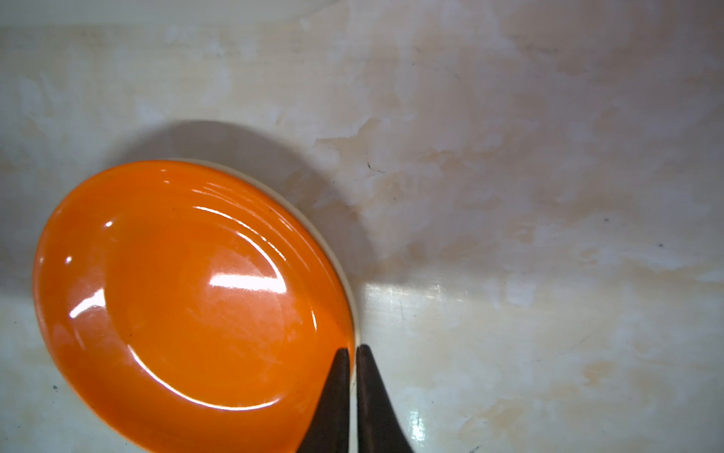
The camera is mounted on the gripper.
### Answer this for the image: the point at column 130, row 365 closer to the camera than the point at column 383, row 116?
nope

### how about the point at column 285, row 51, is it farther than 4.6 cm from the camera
yep

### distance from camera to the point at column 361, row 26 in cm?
10.1 cm

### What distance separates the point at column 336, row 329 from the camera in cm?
11.0 cm

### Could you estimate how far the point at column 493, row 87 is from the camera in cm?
10.1 cm

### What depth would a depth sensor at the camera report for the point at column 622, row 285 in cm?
11.3 cm

